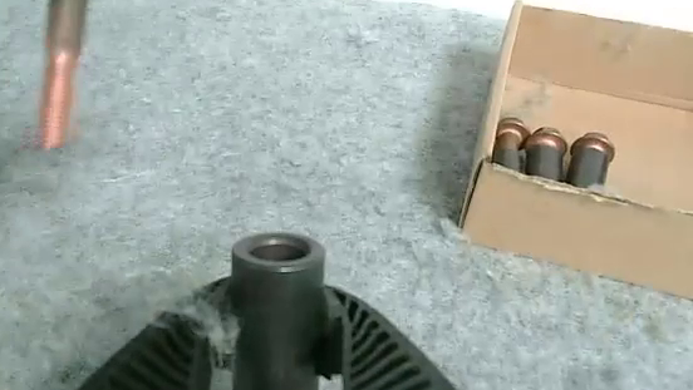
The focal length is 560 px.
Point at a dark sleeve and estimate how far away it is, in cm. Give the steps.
Location: (276, 320)
Edge pixels: (239, 331), (329, 324)
Size in the image = √((329 - 239)² + (331 - 324)²) = 90 px
Physical size ≈ 1.8 cm
Depth = focal length · physical size / size in the image = 560 · 1.8 / 90 = 11.2 cm
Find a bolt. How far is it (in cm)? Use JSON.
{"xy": [59, 43], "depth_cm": 15.7}
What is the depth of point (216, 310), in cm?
11.1
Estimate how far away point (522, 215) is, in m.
0.25
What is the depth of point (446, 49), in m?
0.41
